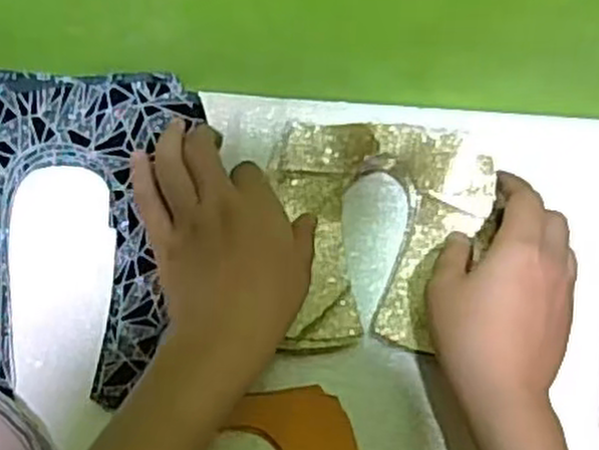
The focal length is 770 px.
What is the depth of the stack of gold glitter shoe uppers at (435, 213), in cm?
42.5
